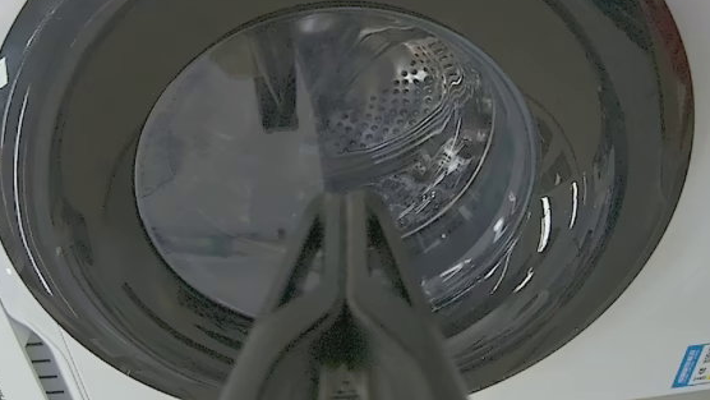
<question>If I'm looking through this camera, how far away is the surface at (611,272)? A rough figure will do.</question>
<answer>Approximately 0.53 m</answer>
<question>Estimate the distance between the camera and the surface at (142,271). A rough figure will do.</question>
<answer>Approximately 0.51 m</answer>
<question>depth of the surface at (381,72)
A rough figure will do.</question>
<answer>Approximately 0.48 m</answer>
<question>Camera-to-surface at (556,311) range? A rough figure will do.</question>
<answer>Approximately 0.55 m</answer>
<question>The surface at (589,214) is less than 0.6 m from camera, true?</question>
<answer>Yes</answer>
<question>Can you measure the surface at (589,214) to the surface at (142,271)? A rough figure will do.</question>
<answer>Approximately 0.35 m</answer>
<question>Okay, the surface at (280,192) versus the surface at (46,113): which one's closer to the camera?</question>
<answer>The surface at (46,113)</answer>
<question>How far is the surface at (381,72) to the surface at (280,192)? A rough figure will do.</question>
<answer>Approximately 0.14 m</answer>
